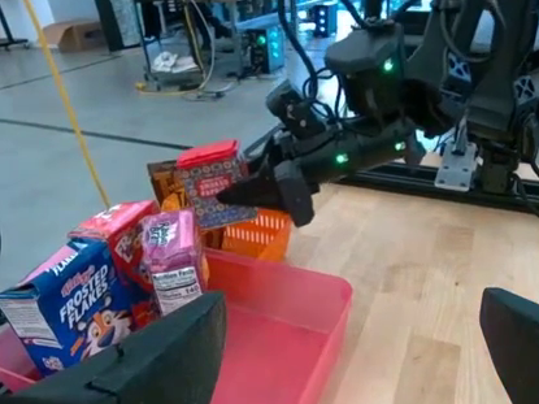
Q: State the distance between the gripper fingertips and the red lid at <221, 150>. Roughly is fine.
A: From the fingertips, the distance to the red lid at <221, 150> comes to 0.35 meters.
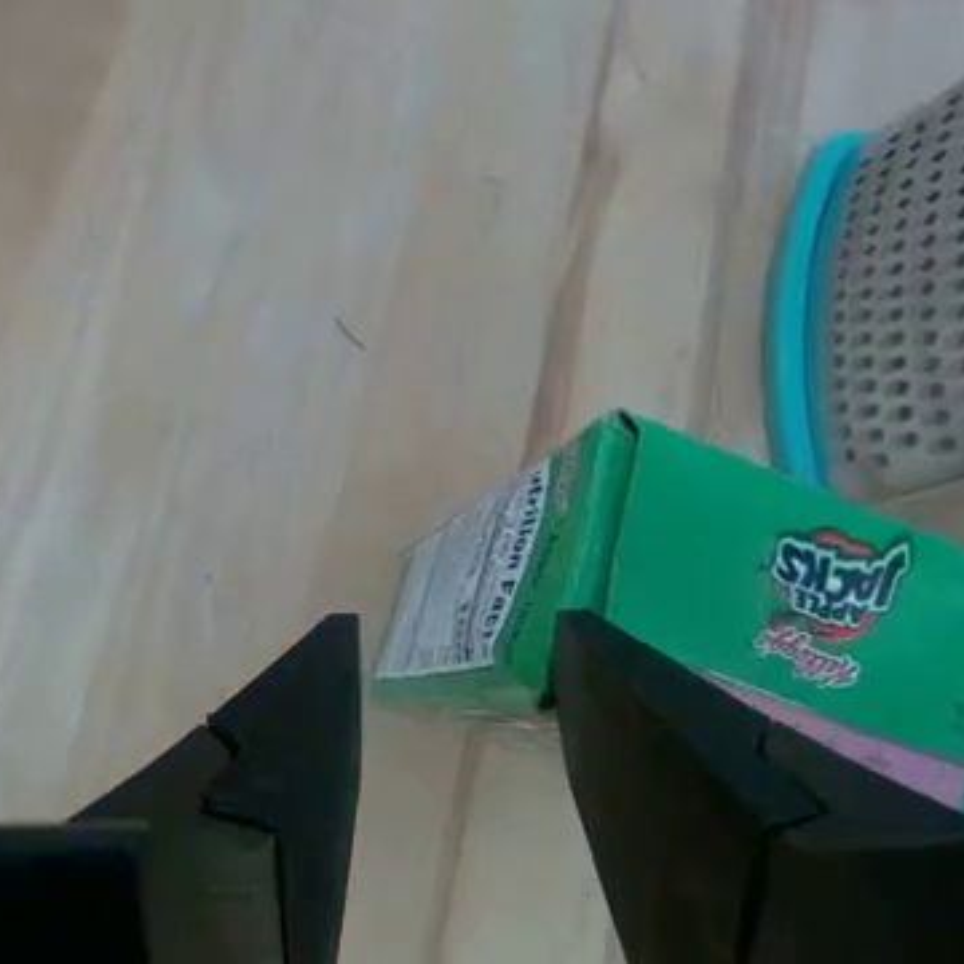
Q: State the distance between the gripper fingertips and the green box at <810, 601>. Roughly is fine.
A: From the fingertips, the distance to the green box at <810, 601> comes to 0.05 meters.
